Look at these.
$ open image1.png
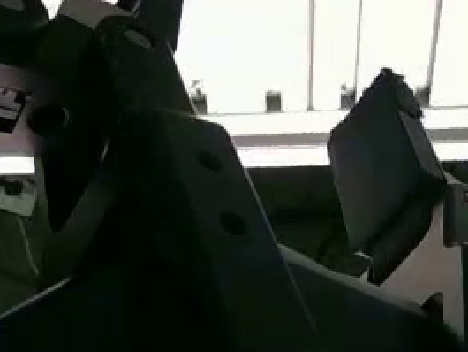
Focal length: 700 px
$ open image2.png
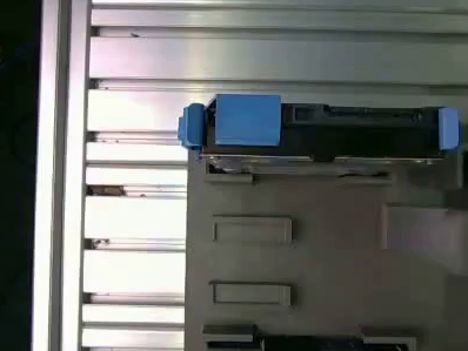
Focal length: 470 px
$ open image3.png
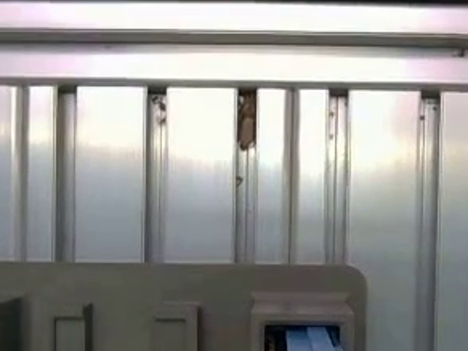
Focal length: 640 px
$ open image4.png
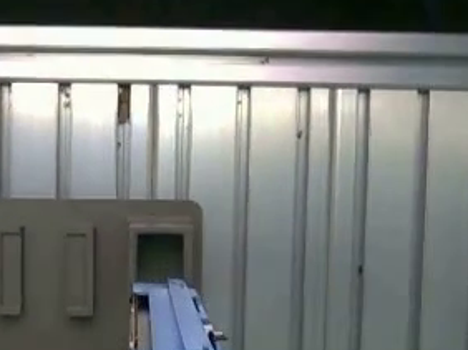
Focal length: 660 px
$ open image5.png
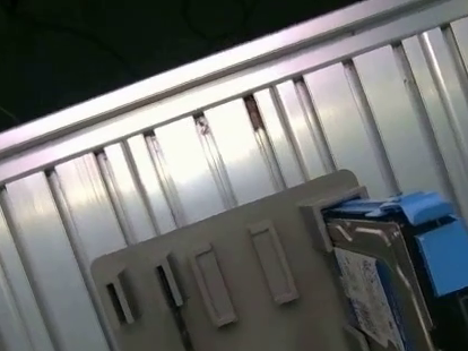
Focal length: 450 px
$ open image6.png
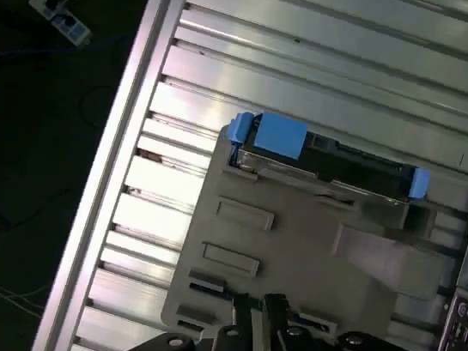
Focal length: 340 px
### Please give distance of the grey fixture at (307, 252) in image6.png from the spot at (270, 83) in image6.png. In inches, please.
6.9 in.

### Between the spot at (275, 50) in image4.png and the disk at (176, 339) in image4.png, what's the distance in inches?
11.9 in.

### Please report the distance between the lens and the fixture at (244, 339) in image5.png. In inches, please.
12.7 in.

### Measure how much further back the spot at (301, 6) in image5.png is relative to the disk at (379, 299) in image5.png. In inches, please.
38.8 in.

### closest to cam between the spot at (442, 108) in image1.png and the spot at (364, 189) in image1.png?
The spot at (364, 189) in image1.png.

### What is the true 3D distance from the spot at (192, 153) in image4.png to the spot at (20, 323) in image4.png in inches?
6.4 in.

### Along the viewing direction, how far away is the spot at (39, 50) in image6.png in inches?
46.4 in.

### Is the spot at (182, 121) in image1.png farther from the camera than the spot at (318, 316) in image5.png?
No.

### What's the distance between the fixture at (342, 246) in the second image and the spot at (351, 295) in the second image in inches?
1.4 in.

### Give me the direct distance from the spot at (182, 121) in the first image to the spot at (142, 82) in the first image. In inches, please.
0.5 in.

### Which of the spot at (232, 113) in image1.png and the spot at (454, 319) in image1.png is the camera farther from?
The spot at (232, 113) in image1.png.

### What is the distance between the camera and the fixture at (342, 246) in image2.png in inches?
13.1 in.

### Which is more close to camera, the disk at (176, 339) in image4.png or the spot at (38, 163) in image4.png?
The disk at (176, 339) in image4.png.

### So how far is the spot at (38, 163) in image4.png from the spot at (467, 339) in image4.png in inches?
12.3 in.

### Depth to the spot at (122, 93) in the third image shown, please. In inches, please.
11.4 in.

